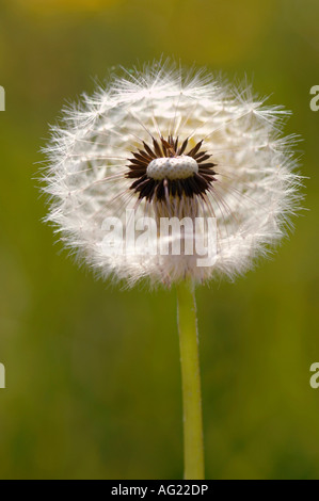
Estimate the distance from the camera to the seed head center at (172, 167). Roughly is fine. Write numbers in words. eighteen centimetres
